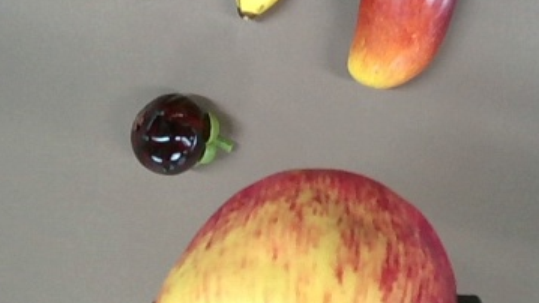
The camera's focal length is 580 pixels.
### Checking: how far is the small dark round fruit at (174, 135) from my camera right now in cm?
42.8

### How wide is the small dark round fruit at (174, 135) where the fingers would close on it in cm?
6.2

